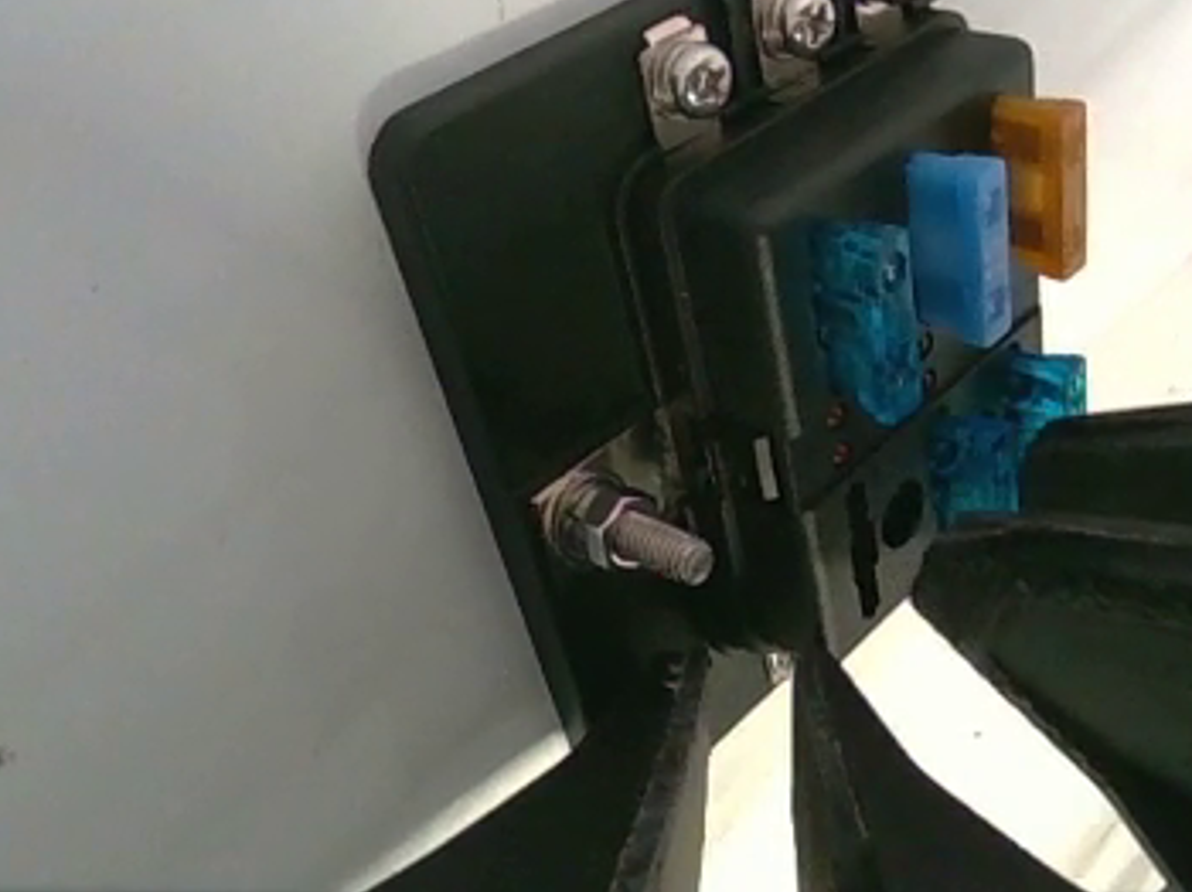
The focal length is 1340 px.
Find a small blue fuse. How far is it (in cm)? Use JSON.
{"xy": [955, 192], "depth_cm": 12.2}
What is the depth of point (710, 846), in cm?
17.9
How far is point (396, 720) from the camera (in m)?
0.13
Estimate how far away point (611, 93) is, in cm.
11.5
